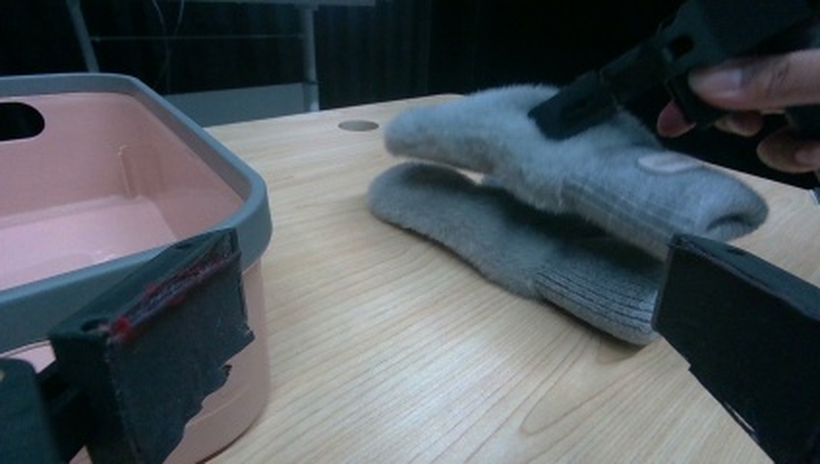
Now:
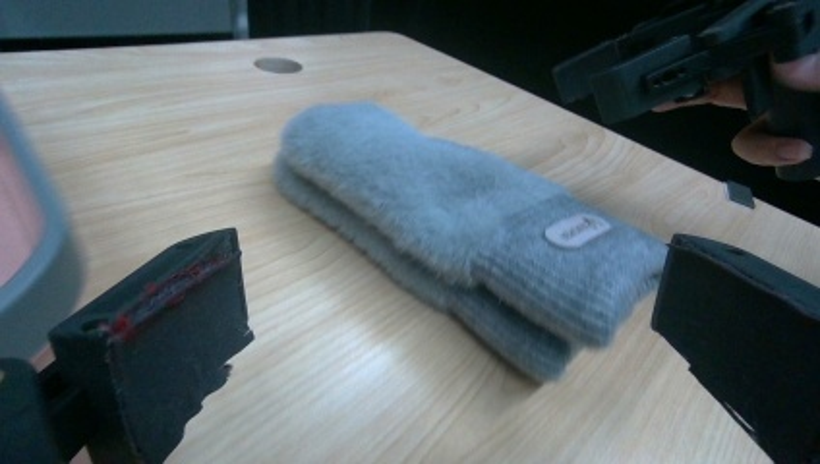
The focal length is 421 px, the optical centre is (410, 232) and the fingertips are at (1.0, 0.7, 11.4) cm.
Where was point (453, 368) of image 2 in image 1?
[546, 344]
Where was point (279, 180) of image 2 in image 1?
[374, 204]
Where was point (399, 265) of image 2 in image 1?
[486, 258]
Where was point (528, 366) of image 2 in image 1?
[622, 333]
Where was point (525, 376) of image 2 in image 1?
[621, 342]
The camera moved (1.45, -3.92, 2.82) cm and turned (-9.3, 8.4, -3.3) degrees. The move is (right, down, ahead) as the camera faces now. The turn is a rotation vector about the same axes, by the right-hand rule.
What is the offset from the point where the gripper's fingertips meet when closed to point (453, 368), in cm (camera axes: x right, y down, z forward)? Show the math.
Same point in image 1: (546, 344)
Lens distortion: small
Corrected for the turn = (546, 344) rotated by (9.3, -8.4, 3.3) degrees = (473, 276)
Parallax in y = 276 - 368 = -92 px
Pixels from centre = 276 - 232 = 44 px
Depth = (focal length · move down - pixels from centre · move ahead) / parallax = (421 · (-3.92) - 44 · 2.82) / (-92) = (-1650.32 - 124.08) / (-92) = -1774.4 / (-92) = 19.3 cm
Right of the camera = (x - centre x) · depth / focal length = (453 - 410) · 19.3 / 421 = 2.0 cm
Down from the camera = (y - centre y) · depth / focal length = (368 - 232) · 19.3 / 421 = 6.2 cm
From the fingertips = (right, down, depth) - fingertips = (2.0, 6.2, 19.3) - (1.0, 0.7, 11.4) = (1.0, 5.5, 7.9) cm
Would closing now pinch that exact spot? no
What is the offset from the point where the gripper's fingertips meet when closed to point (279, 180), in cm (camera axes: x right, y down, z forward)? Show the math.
Same point in image 1: (374, 204)
Lens distortion: small
Corrected for the turn = (374, 204) rotated by (9.3, -8.4, 3.3) degrees = (313, 128)
Parallax in y = 128 - 180 = -52 px
Pixels from centre = 128 - 232 = -104 px
Depth = (focal length · move down - pixels from centre · move ahead) / parallax = (421 · (-3.92) - (-104) · 2.82) / (-52) = (-1650.32 - (-293.28)) / (-52) = -1357.04 / (-52) = 26.1 cm
Right of the camera = (x - centre x) · depth / focal length = (279 - 410) · 26.1 / 421 = -8.1 cm
Down from the camera = (y - centre y) · depth / focal length = (180 - 232) · 26.1 / 421 = -3.2 cm
From the fingertips = (right, down, depth) - fingertips = (-8.1, -3.2, 26.1) - (1.0, 0.7, 11.4) = (-9.1, -3.9, 14.7) cm
Would closing now pinch that exact spot? no
